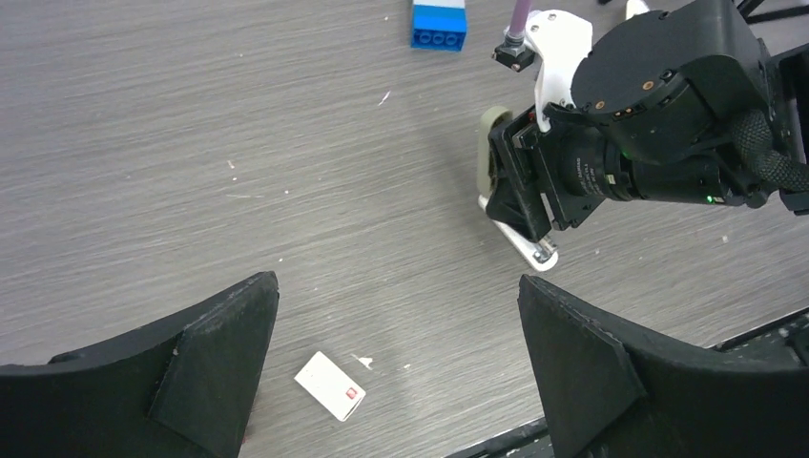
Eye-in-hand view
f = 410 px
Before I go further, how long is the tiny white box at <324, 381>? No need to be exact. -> 6 cm
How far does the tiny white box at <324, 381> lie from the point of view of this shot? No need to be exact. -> 35 cm
